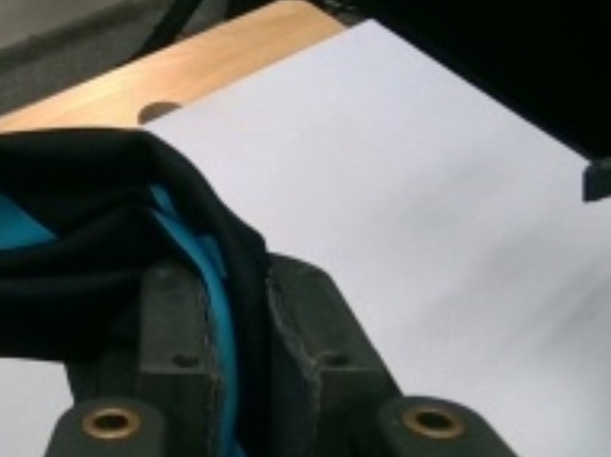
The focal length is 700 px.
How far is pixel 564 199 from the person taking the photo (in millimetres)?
616

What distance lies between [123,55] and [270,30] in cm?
101.5

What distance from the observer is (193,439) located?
75 millimetres

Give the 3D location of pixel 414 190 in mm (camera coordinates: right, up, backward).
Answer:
(83, 30, -590)

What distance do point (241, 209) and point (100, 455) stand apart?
48.0 cm

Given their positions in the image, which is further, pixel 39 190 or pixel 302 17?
pixel 302 17

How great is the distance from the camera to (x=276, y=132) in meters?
0.604

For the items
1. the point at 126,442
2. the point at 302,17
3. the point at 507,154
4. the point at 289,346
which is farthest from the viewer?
the point at 302,17

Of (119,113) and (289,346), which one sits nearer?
(289,346)

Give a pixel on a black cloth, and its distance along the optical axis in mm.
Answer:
[7,250], 111 mm

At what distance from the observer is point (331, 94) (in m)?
0.653

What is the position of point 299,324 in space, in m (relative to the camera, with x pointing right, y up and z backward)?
(-0.001, -0.012, -0.089)

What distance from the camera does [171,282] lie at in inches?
3.87

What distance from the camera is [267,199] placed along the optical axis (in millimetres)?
550

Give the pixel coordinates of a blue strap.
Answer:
(228, 359)

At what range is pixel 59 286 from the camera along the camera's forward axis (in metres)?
0.110

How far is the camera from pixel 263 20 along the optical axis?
746mm

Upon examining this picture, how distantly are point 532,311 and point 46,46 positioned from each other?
143.0cm

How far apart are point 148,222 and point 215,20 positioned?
68.82 inches
